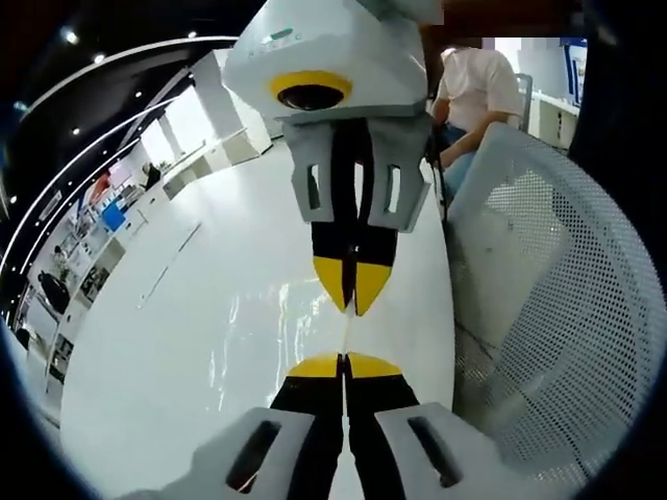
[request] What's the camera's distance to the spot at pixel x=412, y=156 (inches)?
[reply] The camera is 4.0in from the spot at pixel x=412, y=156.
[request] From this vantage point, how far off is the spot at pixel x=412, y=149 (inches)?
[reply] 3.9in or so.
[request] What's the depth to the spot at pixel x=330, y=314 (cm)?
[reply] It's roughly 23.8cm from the lens.
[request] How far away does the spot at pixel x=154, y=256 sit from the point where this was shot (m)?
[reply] It's about 0.491m away.
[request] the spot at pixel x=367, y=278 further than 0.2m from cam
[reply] no
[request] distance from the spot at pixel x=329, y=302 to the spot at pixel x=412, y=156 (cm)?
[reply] The distance is about 19.0cm.
